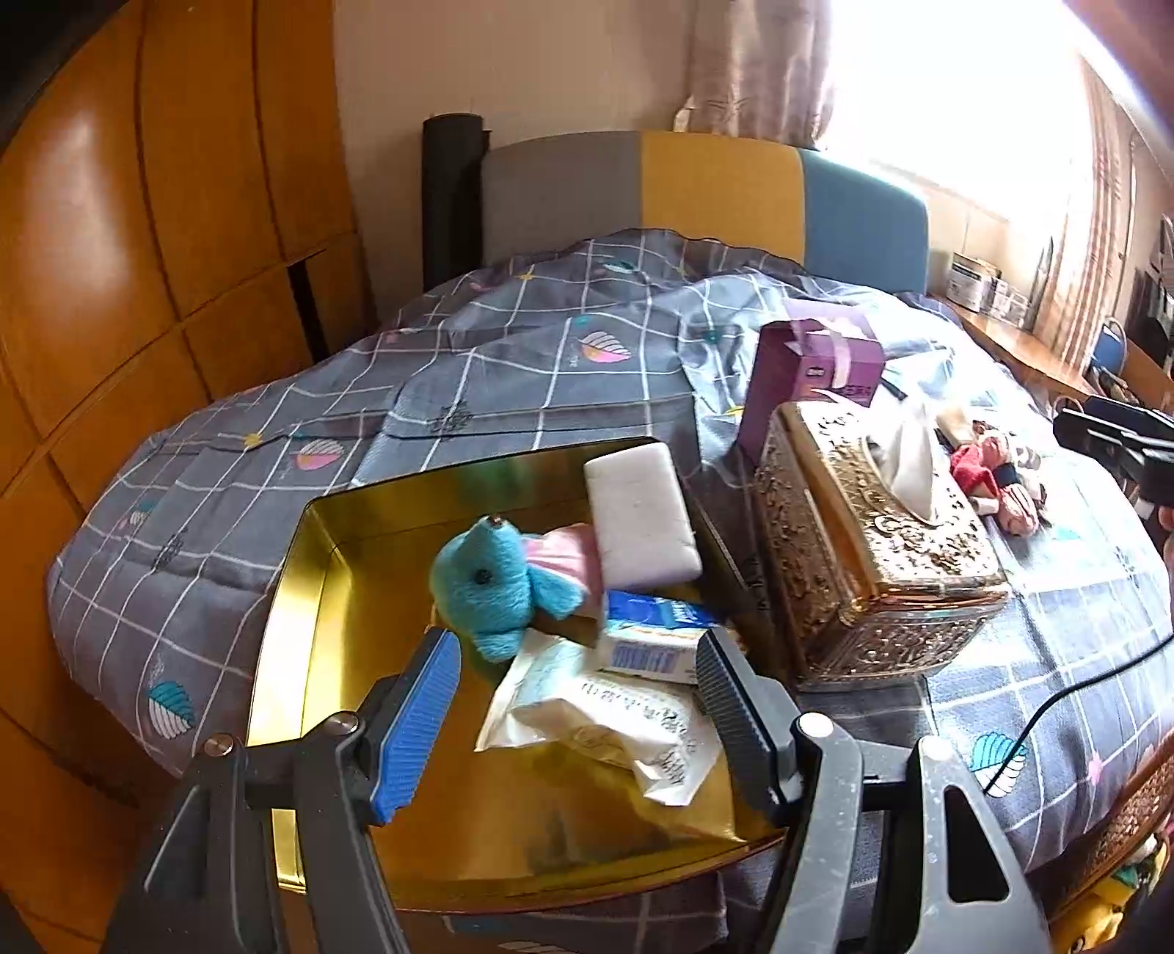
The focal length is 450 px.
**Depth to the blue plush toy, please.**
Estimated at 245mm.

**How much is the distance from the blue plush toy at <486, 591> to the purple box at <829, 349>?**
About 291mm, straight-line.

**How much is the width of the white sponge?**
It measures about 57mm.

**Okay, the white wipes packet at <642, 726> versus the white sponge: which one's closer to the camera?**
Pretty sure it's the white wipes packet.

